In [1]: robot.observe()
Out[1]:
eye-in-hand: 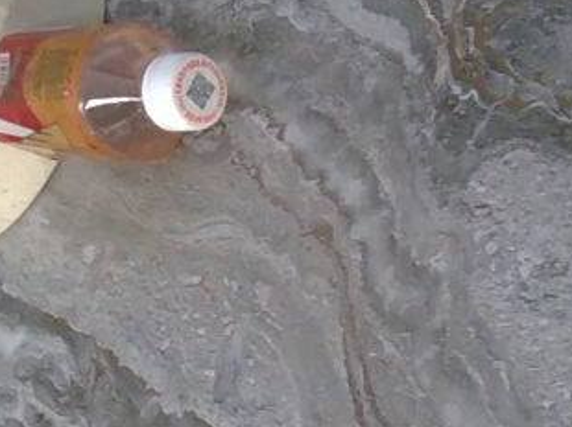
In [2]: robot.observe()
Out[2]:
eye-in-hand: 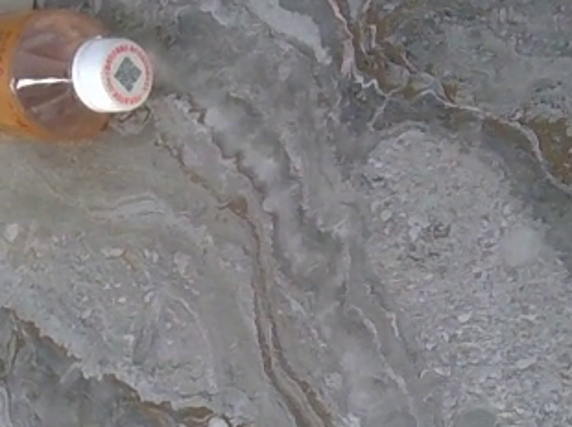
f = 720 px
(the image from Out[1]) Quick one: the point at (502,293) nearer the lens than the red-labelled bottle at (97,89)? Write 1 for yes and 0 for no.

1

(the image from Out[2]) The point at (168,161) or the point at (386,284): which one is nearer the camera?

The point at (386,284)

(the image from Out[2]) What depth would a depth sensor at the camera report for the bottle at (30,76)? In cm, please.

30.7 centimetres

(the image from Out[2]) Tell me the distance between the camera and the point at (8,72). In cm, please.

30.7 centimetres

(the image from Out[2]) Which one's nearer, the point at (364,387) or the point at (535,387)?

The point at (535,387)

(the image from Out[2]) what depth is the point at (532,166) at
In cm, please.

21.7 centimetres

